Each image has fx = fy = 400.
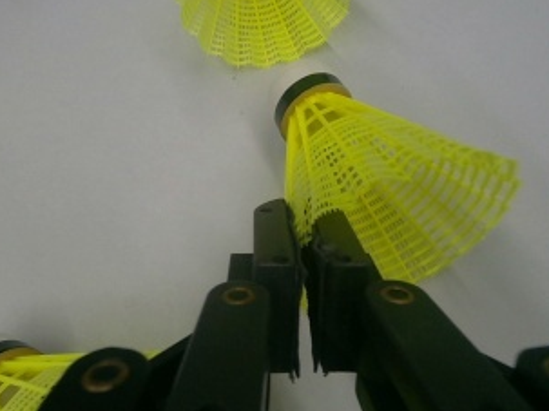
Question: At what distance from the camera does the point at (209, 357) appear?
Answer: 0.054 m

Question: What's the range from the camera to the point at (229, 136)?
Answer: 0.154 m

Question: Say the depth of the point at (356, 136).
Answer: 0.109 m

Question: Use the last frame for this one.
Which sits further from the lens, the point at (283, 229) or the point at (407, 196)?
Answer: the point at (407, 196)

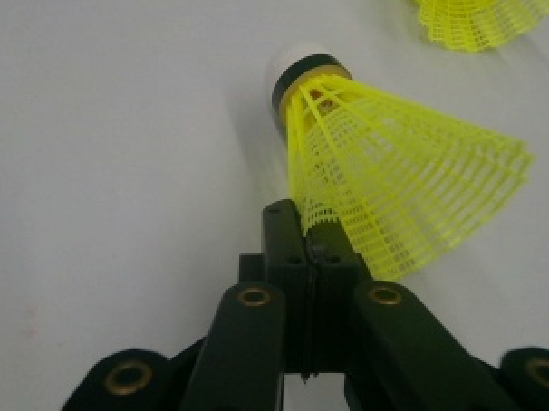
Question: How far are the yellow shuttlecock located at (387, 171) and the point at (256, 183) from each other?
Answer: 0.047 m

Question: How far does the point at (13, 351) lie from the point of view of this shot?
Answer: 0.102 m

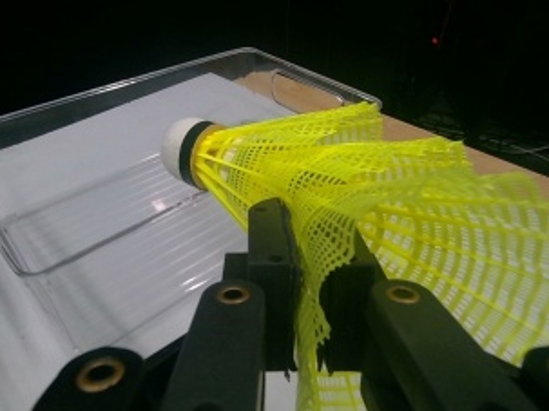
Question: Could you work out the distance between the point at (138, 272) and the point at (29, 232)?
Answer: 0.097 m

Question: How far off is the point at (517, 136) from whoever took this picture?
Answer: 1.486 m

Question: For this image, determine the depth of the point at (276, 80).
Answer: 0.508 m

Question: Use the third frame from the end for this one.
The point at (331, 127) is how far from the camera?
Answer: 0.104 m

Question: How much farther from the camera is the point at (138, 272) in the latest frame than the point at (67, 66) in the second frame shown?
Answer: 0.117 m

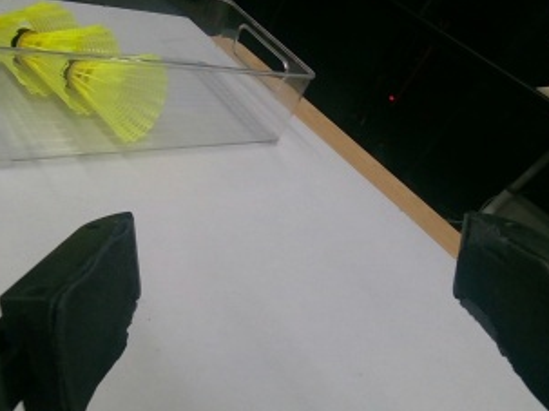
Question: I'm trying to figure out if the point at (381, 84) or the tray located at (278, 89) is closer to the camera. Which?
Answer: the tray located at (278, 89)

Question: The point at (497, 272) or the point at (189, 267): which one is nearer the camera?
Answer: the point at (497, 272)

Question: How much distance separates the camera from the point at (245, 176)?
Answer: 0.336 m

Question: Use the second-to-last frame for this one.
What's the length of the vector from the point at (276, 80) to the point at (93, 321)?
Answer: 0.376 m

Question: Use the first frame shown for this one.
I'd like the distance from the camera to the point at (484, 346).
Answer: 0.122 m

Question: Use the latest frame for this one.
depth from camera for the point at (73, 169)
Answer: 0.260 m

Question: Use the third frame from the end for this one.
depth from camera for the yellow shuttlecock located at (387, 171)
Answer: 0.107 m

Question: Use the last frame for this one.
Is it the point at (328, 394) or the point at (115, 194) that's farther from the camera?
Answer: the point at (115, 194)

